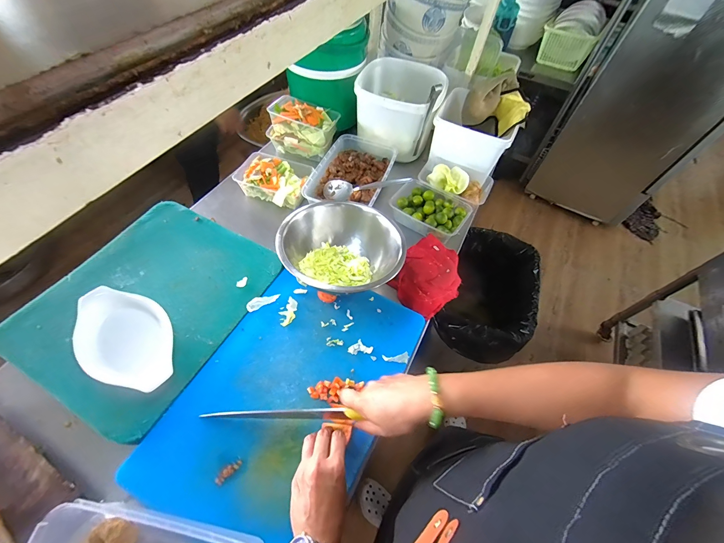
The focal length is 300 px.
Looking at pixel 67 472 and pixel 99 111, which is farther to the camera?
pixel 67 472

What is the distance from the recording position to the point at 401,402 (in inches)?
14.12

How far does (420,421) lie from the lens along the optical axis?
1.139ft

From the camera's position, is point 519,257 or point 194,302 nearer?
point 194,302

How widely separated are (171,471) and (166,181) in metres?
1.710

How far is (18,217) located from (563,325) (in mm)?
1812

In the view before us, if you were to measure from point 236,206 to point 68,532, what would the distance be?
2.023ft

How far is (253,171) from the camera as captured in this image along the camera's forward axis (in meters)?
0.722

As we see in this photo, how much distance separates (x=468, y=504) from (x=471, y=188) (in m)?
0.675

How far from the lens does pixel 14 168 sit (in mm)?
85

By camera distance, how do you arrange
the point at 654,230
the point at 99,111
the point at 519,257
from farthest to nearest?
the point at 654,230 → the point at 519,257 → the point at 99,111

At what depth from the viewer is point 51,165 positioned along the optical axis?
0.092m

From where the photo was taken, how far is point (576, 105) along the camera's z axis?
5.271 ft

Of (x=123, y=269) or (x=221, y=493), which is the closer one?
(x=221, y=493)

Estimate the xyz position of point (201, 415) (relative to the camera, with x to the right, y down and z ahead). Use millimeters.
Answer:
(-249, 223, 470)

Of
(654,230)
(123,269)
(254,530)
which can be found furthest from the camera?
(654,230)

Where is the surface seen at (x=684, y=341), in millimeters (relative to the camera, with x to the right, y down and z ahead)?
(1154, 252, 1092)

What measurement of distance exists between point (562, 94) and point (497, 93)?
136.7 cm

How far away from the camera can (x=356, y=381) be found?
1.672ft

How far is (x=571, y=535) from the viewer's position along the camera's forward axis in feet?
0.530

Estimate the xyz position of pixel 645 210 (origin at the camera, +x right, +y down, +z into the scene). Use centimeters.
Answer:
(180.2, -38.8, 193.9)

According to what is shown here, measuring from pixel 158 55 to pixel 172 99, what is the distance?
0.050 ft

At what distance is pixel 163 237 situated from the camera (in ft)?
2.115
